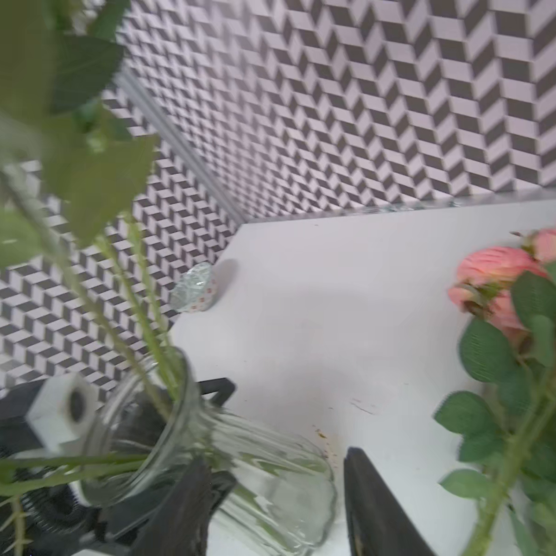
Prompt: State the distance between the gripper fingertips and the vase at [279, 508].
1: 0.13 meters 2: 0.18 meters
Response: 2

